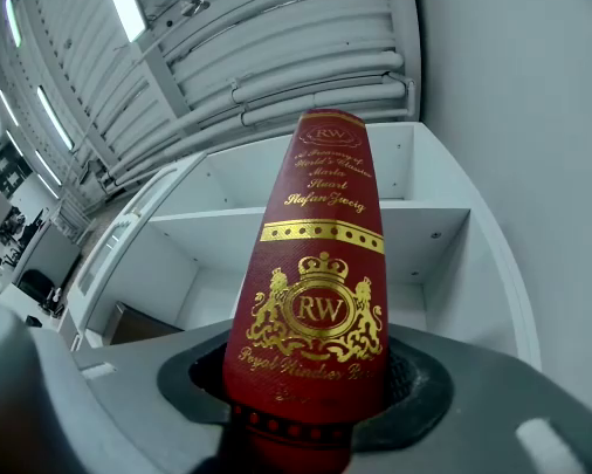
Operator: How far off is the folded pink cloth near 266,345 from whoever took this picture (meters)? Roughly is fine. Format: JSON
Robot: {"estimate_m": null}
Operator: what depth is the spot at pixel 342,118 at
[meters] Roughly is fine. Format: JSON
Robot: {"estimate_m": 0.12}
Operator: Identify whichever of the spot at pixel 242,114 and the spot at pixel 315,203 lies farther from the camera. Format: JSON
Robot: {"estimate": "spot at pixel 242,114"}
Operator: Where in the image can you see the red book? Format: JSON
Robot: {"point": [319, 267]}
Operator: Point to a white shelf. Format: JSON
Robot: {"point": [449, 235]}
